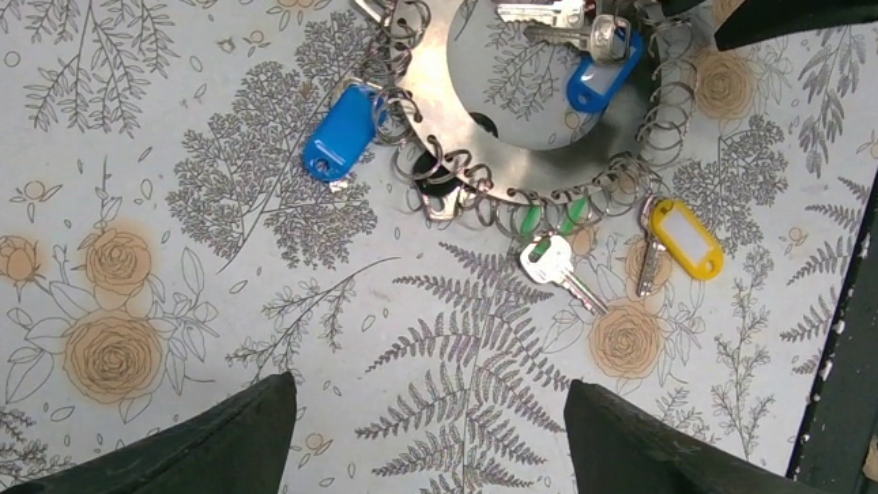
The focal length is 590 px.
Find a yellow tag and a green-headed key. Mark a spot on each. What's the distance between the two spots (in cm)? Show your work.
Yellow tag: at (686, 238), depth ≈ 29.8 cm
Green-headed key: at (550, 259), depth ≈ 27.5 cm
Difference across the image ≈ 7.6 cm
Depth difference = 29.8 - 27.5 = 2.3 cm
Distance = √(difference across the image² + depth difference²) = √(7.6² + 2.3²) = 7.9 cm
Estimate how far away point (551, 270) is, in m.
0.28
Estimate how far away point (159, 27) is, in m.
0.25
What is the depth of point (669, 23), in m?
0.30
